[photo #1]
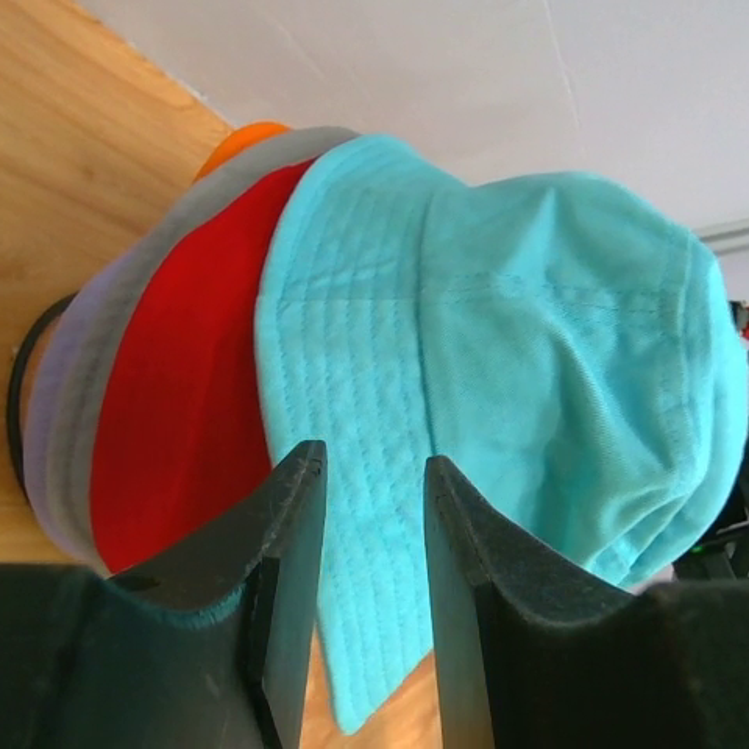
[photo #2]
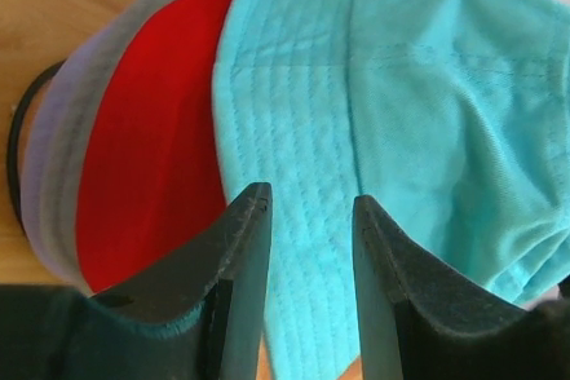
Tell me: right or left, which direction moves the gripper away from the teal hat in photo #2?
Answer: Left
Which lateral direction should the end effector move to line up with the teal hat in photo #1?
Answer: Right
